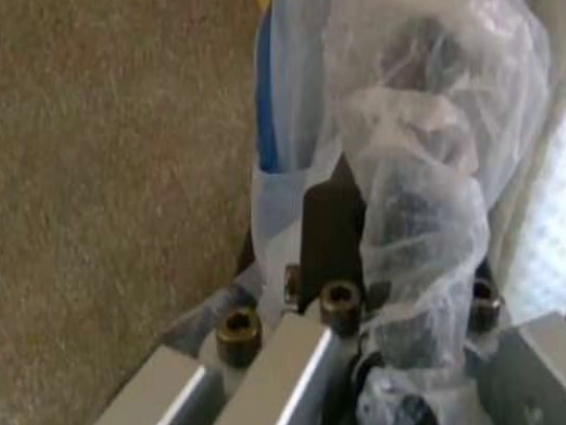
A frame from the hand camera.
[INFO] sensor-to-spot at (80, 16) distance (metres): 0.36
[INFO] the spot at (268, 401) depth from viewpoint (metres): 0.08
[INFO] the spot at (27, 262) camera depth (metres): 0.34
[INFO] closer to camera (the spot at (524, 348) vs the spot at (139, 96)): spot at (524, 348)
[INFO] the spot at (223, 249) distance from lens (metres): 0.37
[INFO] camera depth of the spot at (151, 199) (metres): 0.36
[INFO] true distance the spot at (27, 262) to the spot at (139, 96) (metres): 0.11
[INFO] range the spot at (151, 199) to the spot at (80, 16) (metres): 0.11
